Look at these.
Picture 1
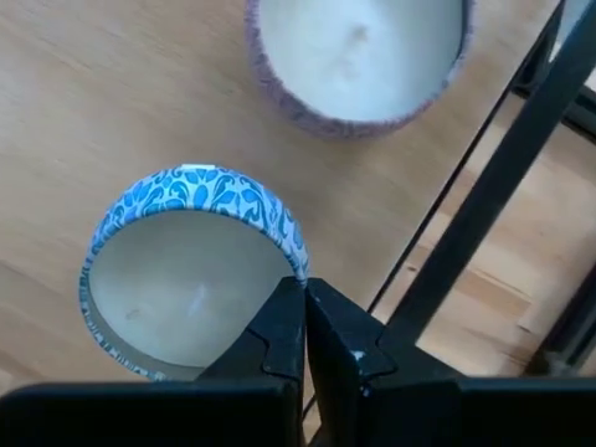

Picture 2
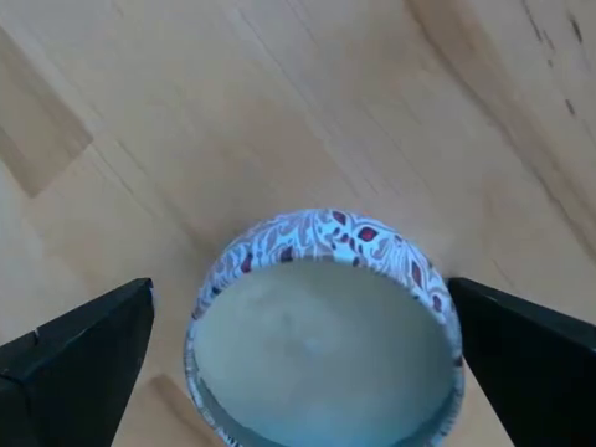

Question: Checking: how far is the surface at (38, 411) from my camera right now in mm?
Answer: roughly 58 mm

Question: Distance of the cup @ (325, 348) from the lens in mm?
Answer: roughly 100 mm

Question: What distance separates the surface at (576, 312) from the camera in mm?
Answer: roughly 108 mm

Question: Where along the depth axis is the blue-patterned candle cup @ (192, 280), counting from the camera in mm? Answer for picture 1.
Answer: roughly 115 mm

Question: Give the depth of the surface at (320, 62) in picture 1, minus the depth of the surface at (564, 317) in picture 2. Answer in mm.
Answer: 22 mm

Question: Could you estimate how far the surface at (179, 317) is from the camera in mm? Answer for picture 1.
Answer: roughly 117 mm

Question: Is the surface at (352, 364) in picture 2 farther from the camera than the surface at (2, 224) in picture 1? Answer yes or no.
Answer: no

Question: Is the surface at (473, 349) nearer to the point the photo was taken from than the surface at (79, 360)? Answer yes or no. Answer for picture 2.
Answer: no

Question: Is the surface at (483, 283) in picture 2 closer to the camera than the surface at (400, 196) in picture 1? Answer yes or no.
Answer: yes

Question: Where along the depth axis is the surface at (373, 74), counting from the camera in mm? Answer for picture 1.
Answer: roughly 108 mm

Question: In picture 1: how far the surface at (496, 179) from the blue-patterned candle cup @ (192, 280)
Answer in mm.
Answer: roughly 89 mm

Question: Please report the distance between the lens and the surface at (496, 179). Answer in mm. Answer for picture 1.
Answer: roughly 112 mm

